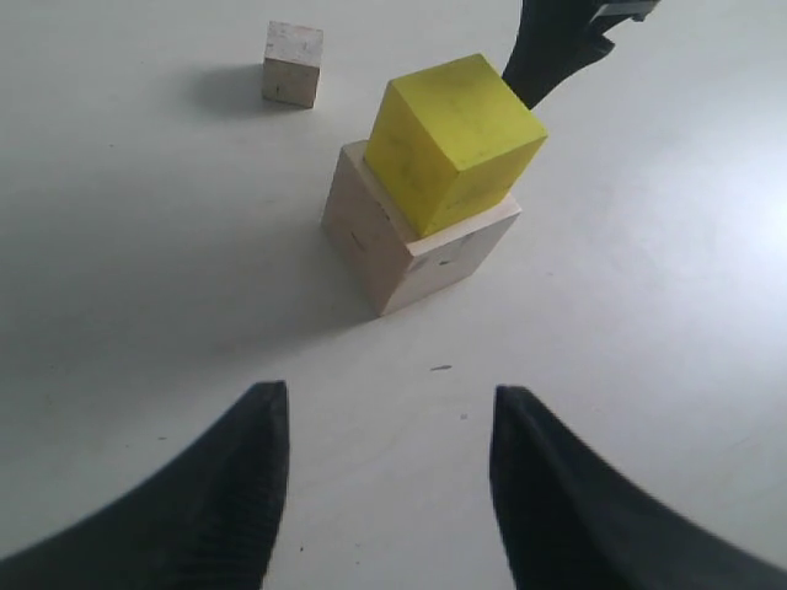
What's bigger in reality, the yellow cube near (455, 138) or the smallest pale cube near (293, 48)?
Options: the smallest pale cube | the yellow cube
the yellow cube
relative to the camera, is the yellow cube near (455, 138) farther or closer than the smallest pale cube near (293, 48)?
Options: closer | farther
closer
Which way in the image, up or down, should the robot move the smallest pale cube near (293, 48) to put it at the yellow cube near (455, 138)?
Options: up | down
down
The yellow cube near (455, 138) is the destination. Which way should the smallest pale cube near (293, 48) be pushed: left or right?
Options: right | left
right
